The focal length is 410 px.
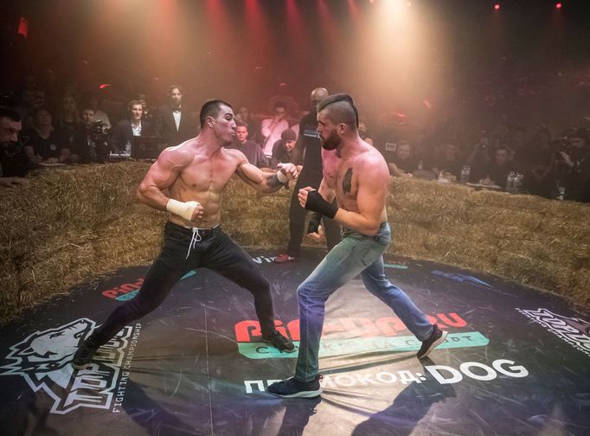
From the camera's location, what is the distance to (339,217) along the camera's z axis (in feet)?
8.23

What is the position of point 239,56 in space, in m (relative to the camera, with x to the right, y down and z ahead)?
(-1.56, -4.51, 11.39)

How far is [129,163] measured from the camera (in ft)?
16.6

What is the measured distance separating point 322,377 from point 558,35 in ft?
37.7

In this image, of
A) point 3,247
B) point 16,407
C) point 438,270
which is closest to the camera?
point 16,407

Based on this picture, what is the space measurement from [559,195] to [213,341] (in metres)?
5.94

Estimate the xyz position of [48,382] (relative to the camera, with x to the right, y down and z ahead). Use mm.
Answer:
(-1561, 1042, 2578)

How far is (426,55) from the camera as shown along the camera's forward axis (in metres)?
11.7

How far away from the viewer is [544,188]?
6.65 metres

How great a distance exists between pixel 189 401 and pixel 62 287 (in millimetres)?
2357

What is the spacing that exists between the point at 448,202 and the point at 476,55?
7.78 m

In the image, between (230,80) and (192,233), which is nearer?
(192,233)

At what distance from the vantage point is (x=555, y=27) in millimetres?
10359

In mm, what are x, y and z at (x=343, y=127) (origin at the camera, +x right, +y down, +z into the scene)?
(307, -568, 2564)

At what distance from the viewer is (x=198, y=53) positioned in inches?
432

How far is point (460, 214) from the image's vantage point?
5.76 meters

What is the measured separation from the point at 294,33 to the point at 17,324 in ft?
34.5

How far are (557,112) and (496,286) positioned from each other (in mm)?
7463

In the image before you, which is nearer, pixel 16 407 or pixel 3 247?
pixel 16 407

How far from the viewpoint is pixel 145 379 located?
267 centimetres

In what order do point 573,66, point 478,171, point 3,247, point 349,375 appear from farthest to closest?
point 573,66 > point 478,171 > point 3,247 > point 349,375

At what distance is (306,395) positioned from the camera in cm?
254

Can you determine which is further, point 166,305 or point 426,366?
point 166,305
